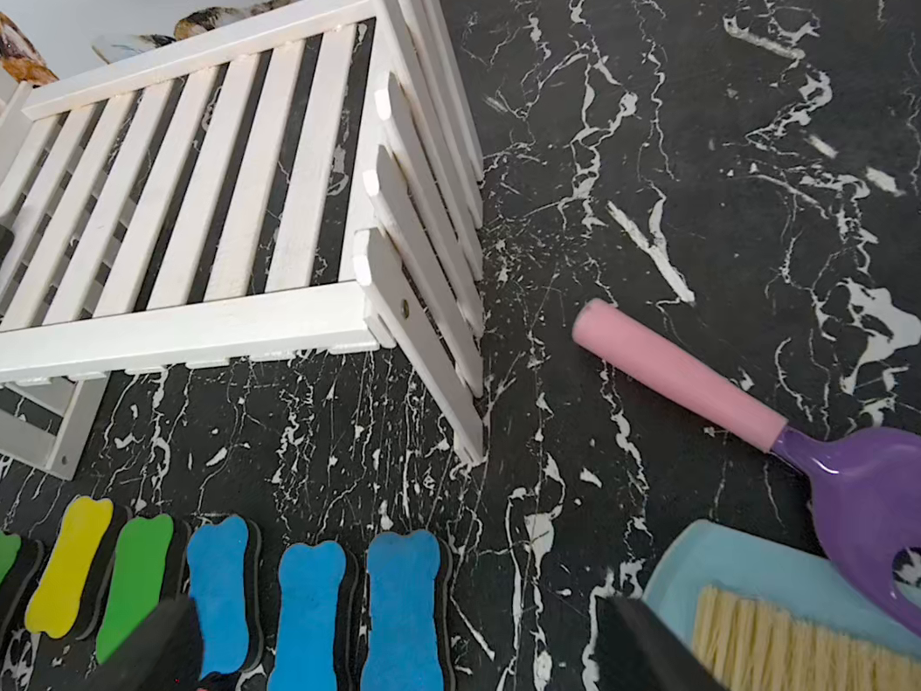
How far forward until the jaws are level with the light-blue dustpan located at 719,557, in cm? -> Still 11.7 cm.
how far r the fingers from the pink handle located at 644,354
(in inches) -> Estimated at 9.0 in.
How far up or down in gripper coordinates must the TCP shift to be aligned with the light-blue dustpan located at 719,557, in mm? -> For the arm to point straight at the light-blue dustpan located at 719,557, its up/down shift in gripper coordinates is 119 mm down.
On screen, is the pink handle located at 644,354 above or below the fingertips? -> The pink handle located at 644,354 appears above the fingertips in the picture.
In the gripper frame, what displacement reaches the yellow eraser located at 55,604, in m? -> In the end effector's own frame, reaching the yellow eraser located at 55,604 takes a move of 0.206 m to the left, 0.214 m down and 0.166 m forward.
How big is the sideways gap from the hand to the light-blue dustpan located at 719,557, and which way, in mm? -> 131 mm to the right to line up with the light-blue dustpan located at 719,557.
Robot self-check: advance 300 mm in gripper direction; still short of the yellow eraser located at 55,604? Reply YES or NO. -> NO
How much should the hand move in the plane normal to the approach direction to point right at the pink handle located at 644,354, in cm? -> The in-plane displacement from the gripper axis to the pink handle located at 644,354 amounts to 11.5 cm to the right and 6.7 cm down.
